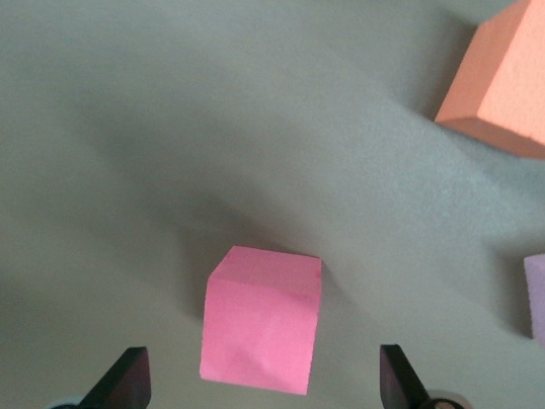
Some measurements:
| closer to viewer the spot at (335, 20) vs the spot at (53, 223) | The spot at (335, 20). |
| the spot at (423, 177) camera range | 237 millimetres. |
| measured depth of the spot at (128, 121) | 251 millimetres. |
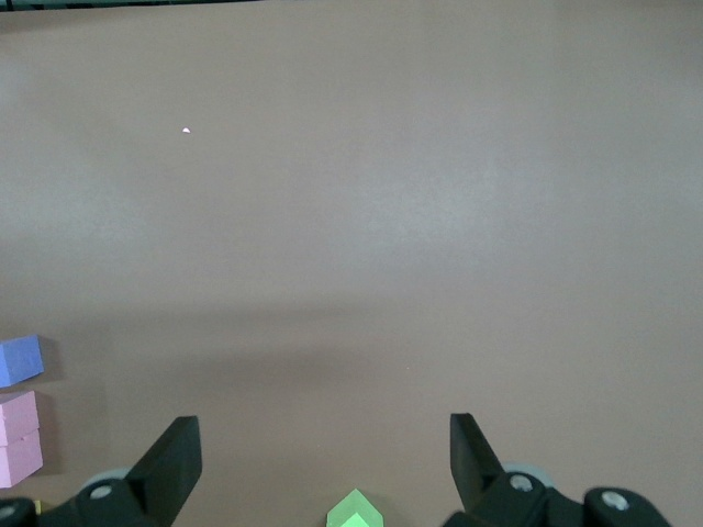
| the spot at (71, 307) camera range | 644 millimetres. |
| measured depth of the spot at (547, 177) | 612 millimetres. |
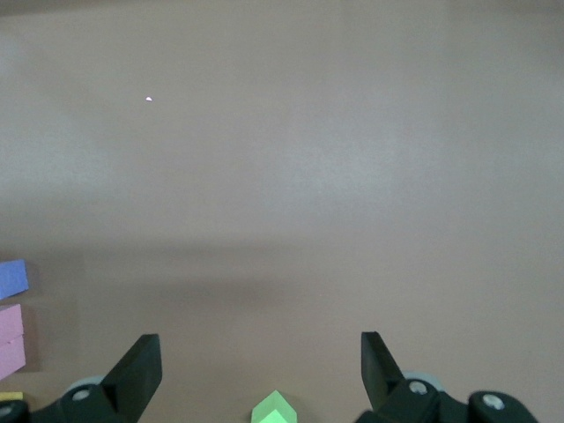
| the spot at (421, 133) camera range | 614 millimetres. |
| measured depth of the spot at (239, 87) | 620 millimetres. |
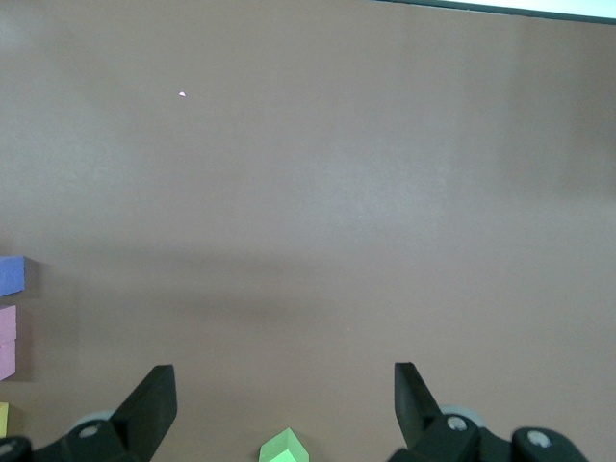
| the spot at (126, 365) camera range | 641 millimetres. |
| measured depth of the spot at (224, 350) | 637 millimetres. |
